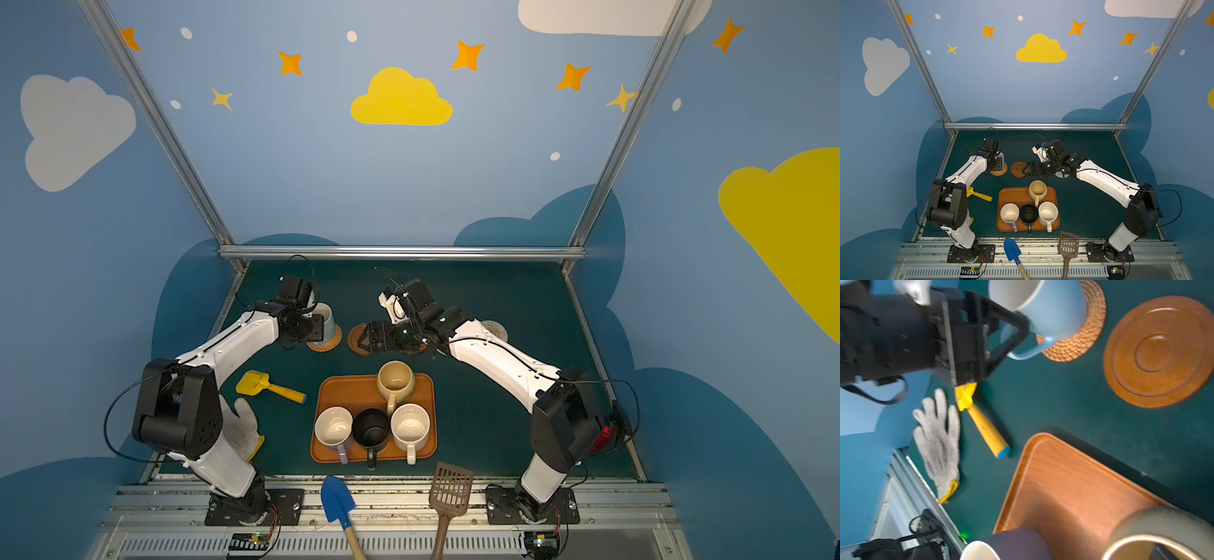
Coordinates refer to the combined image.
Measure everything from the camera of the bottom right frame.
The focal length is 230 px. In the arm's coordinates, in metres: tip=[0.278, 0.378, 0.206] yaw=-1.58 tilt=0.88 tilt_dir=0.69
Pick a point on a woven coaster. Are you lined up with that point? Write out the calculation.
Woven coaster: pixel (1088, 326)
Spot straight below the gripper: (1145, 503)
Error right in the picture ≈ -0.052 m
Error up in the picture ≈ 0.204 m
Picture right, in the arm's axes = (cos(yaw), sin(yaw)) = (cos(-1.58), sin(-1.58)) = (-0.009, -1.000)
Picture up, in the arm's axes = (-sin(yaw), cos(yaw)) = (1.000, -0.009)
Move = error right * picture right + error up * picture up = -0.052 * (-0.009, -1.000) + 0.204 * (1.000, -0.009) = (0.204, 0.050) m
Target = tip + move = (0.278, 0.378) + (0.204, 0.050) = (0.482, 0.428) m
Distance to move = sqrt(0.204^2 + 0.050^2) = 0.210 m
Lined up (within 0.02 m)? 0.210 >= 0.02, so no
